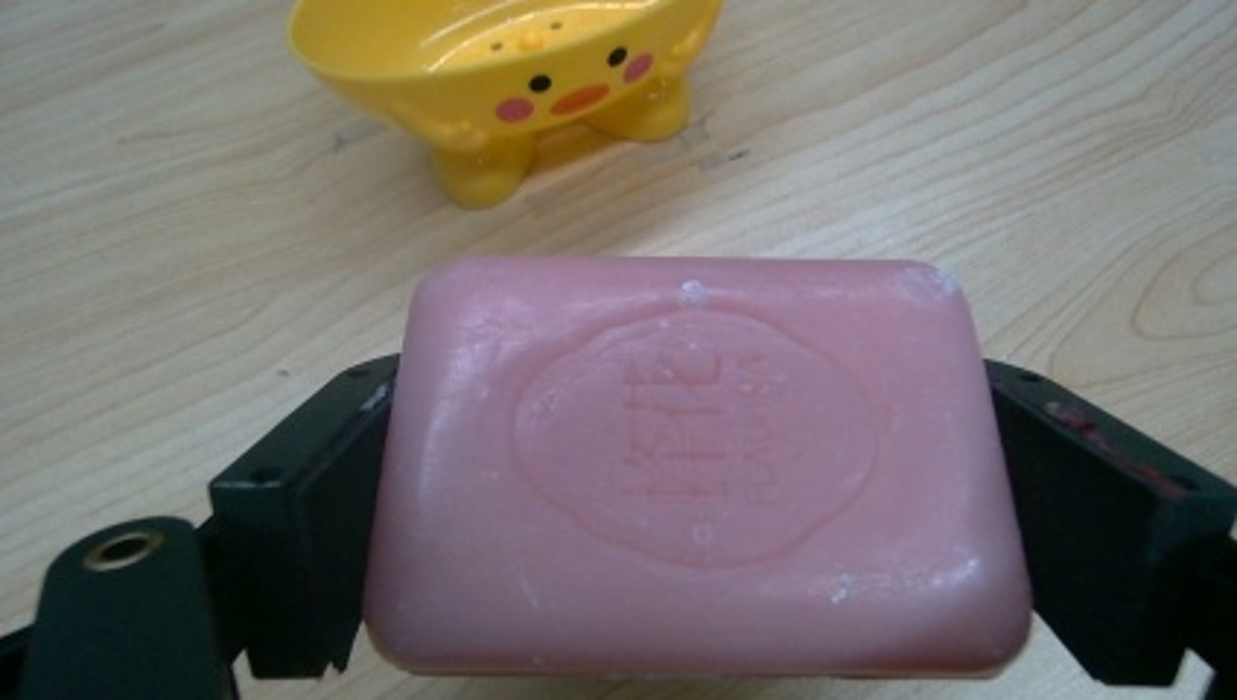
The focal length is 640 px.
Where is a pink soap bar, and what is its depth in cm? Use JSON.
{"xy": [687, 468], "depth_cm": 7.4}
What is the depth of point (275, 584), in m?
0.06
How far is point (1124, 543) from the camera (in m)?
0.07
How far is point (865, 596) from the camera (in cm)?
6.9
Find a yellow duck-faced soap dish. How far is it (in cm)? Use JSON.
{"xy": [503, 80], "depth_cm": 15.5}
